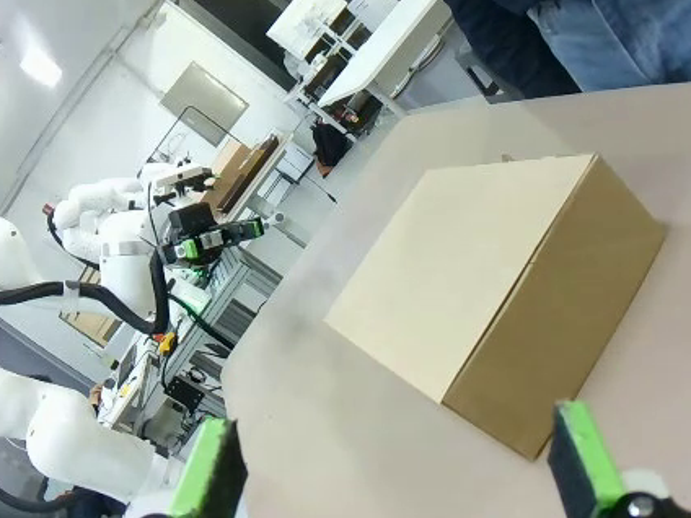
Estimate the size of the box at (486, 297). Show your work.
Real span ≈ 17.9 cm
Opposite edges: (425, 395), (575, 156)
Apparent span = √((575 - 425)² + (395 - 156)²) = 282 px
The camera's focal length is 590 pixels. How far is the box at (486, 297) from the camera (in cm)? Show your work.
Depth = focal length · real span / apparent span = 590 · 17.9 / 282 = 37.5 cm
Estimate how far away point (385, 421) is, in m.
0.527
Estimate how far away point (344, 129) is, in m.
4.837
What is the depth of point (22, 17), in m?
3.018
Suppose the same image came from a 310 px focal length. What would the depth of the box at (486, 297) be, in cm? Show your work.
Depth = focal length · real span / apparent span = 310 · 17.9 / 282 = 19.7 cm
